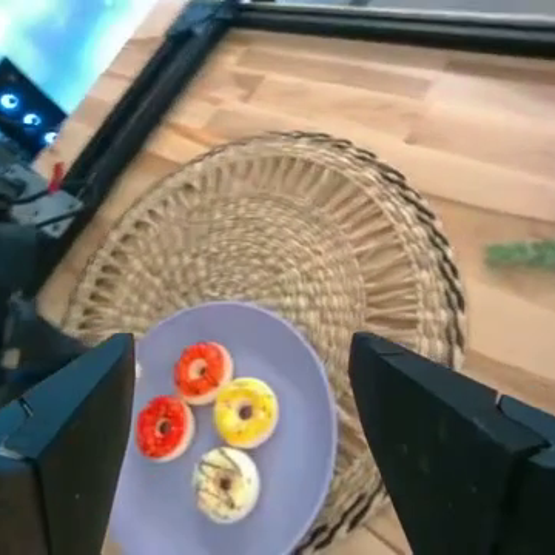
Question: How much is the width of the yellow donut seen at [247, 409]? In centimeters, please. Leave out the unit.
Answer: 4.6

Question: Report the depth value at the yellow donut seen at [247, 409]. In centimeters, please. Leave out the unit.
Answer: 35.9

